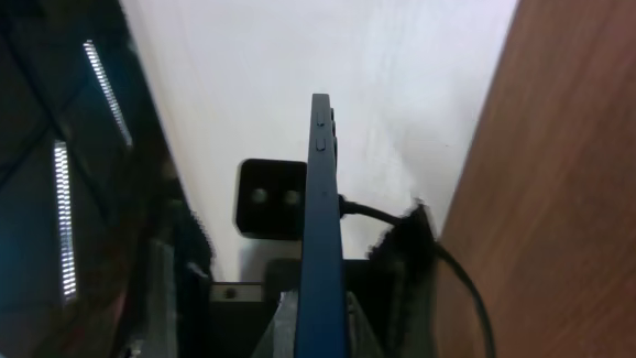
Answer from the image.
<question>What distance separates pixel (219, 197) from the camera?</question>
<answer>around 48.2 cm</answer>
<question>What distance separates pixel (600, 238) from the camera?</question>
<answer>around 29.2 cm</answer>
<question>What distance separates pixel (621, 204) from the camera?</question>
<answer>around 27.2 cm</answer>
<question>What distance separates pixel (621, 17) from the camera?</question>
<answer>around 25.8 cm</answer>
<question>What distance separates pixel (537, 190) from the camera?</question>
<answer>around 36.3 cm</answer>
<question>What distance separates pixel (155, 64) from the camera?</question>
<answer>around 35.7 cm</answer>
